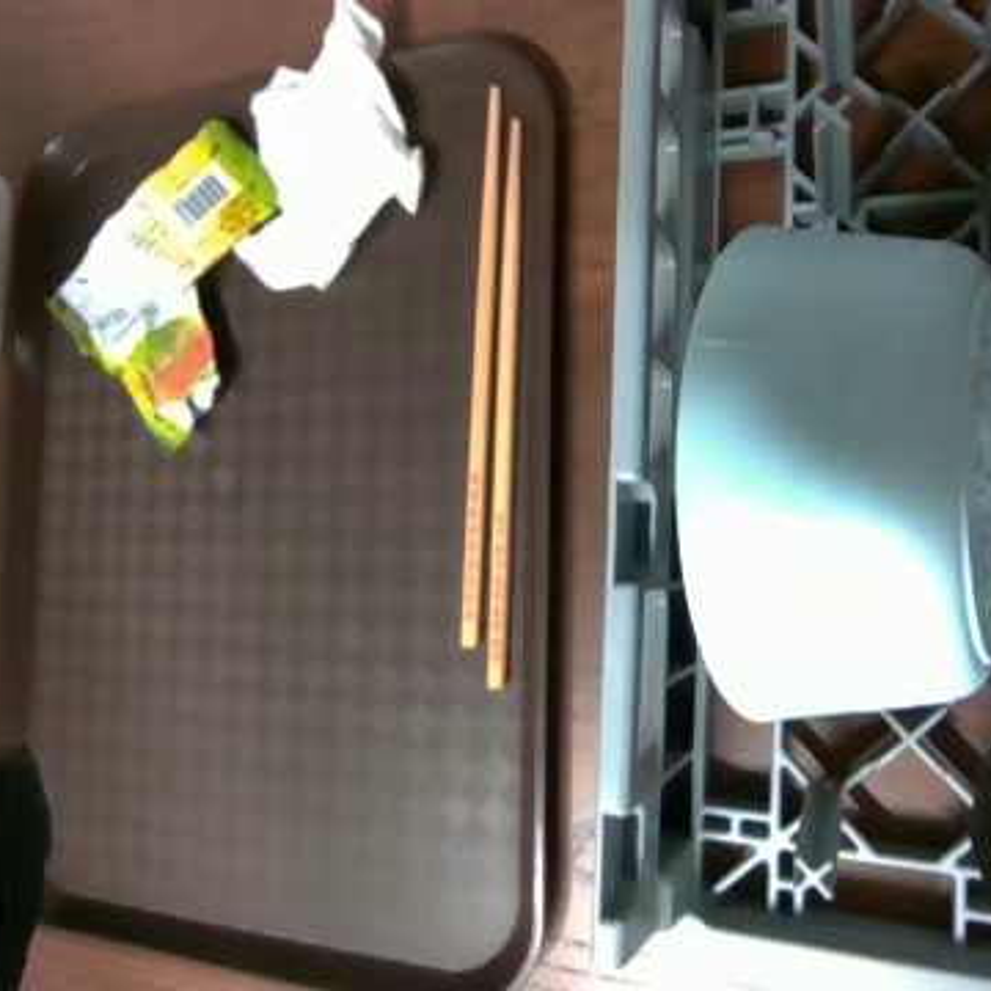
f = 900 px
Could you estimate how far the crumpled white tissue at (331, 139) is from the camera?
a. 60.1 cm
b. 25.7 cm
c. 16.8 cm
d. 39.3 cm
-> d. 39.3 cm
